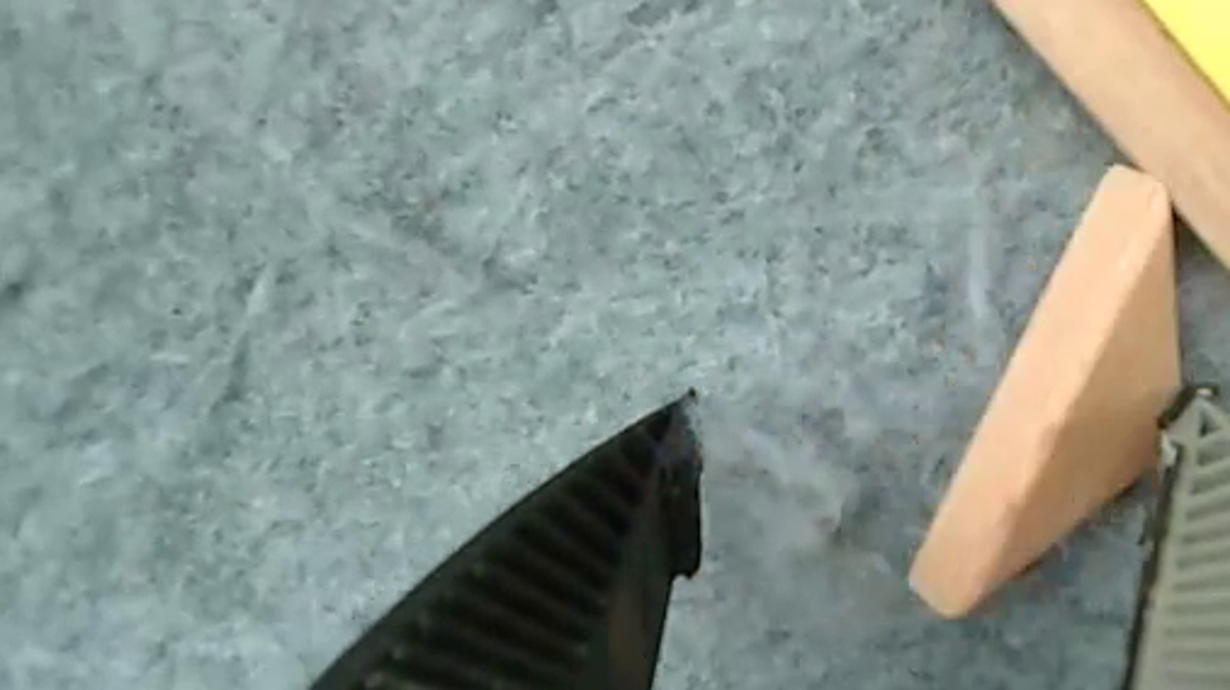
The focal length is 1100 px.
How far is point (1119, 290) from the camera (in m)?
0.106
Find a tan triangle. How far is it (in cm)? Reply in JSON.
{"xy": [1068, 389], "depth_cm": 10.8}
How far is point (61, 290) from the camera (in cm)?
12.5
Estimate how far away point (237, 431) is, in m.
0.131
